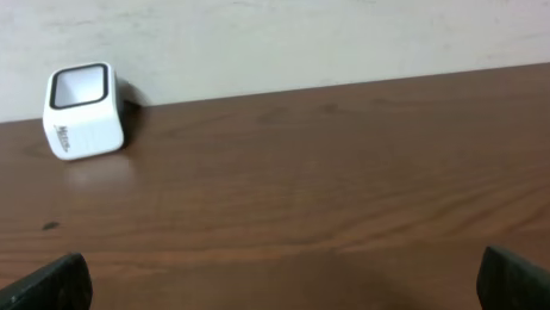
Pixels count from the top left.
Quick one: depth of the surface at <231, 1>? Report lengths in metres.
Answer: 0.536 metres
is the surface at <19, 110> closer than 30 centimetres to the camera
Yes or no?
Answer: No
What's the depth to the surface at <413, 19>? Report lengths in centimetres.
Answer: 55.7 centimetres
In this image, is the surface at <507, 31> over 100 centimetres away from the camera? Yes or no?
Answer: No
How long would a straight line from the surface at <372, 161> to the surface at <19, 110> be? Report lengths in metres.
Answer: 0.551 metres
